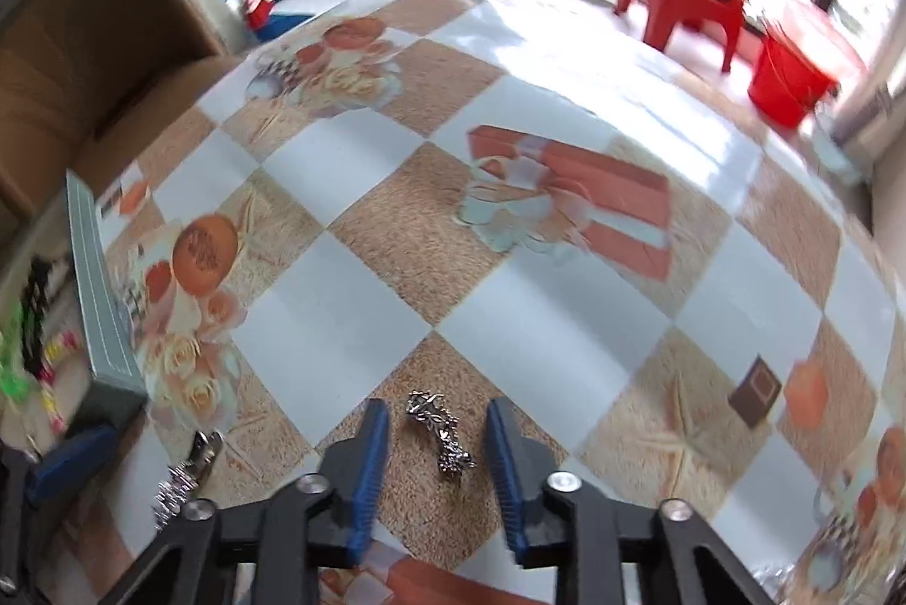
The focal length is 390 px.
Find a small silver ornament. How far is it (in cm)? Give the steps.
Location: (440, 436)
Endpoints: (417, 389), (464, 472)
Size in the image = √((464 - 417)² + (472 - 389)²) = 95 px
Physical size ≈ 3.3 cm
Distance = focal length · physical size / size in the image = 390 · 3.3 / 95 = 13.5 cm
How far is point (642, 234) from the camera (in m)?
0.137
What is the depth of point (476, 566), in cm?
11.1
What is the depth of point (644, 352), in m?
0.125
